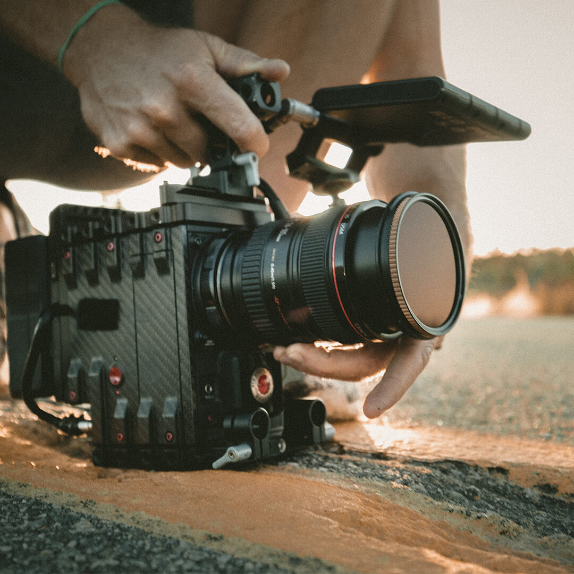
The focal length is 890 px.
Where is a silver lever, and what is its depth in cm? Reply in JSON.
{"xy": [234, 456], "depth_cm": 49.0}
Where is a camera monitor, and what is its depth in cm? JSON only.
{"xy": [420, 112], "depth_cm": 54.8}
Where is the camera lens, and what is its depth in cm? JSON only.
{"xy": [338, 275], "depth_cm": 46.5}
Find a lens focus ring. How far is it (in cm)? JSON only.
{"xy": [318, 277], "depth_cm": 47.2}
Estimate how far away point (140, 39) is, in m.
0.561
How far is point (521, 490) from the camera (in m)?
0.505
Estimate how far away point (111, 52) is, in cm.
56.3
